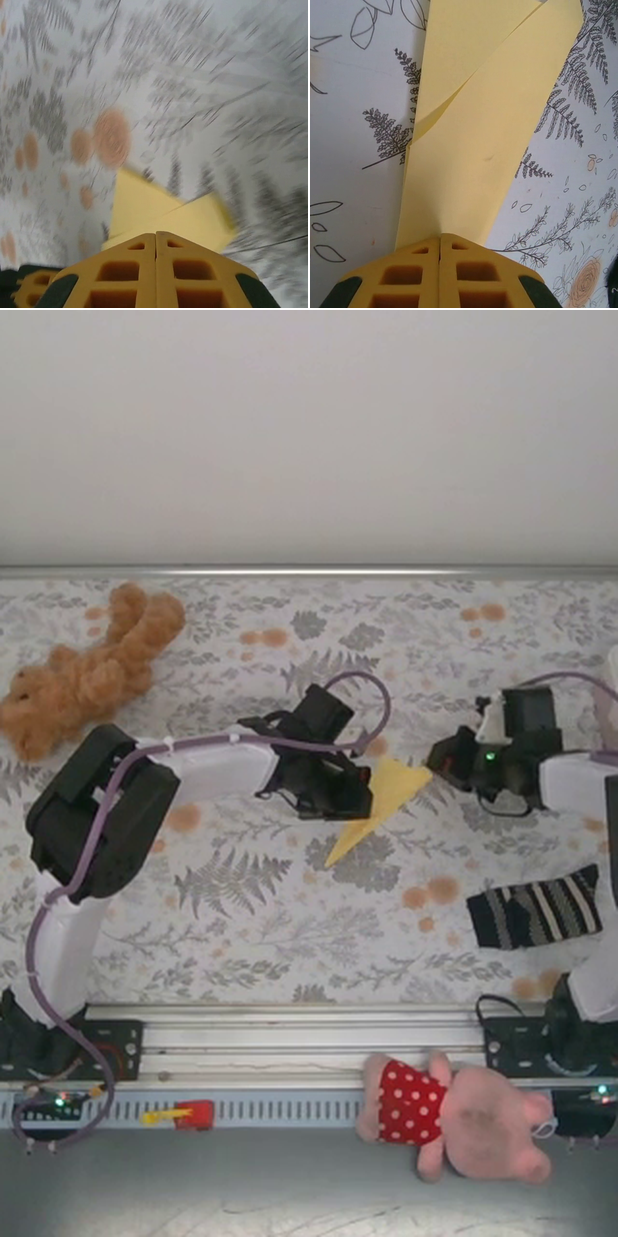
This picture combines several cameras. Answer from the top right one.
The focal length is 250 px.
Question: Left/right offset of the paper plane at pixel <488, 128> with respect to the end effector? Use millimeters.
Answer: right: 18 mm

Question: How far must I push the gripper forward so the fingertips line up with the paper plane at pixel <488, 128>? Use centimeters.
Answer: 1.8 cm

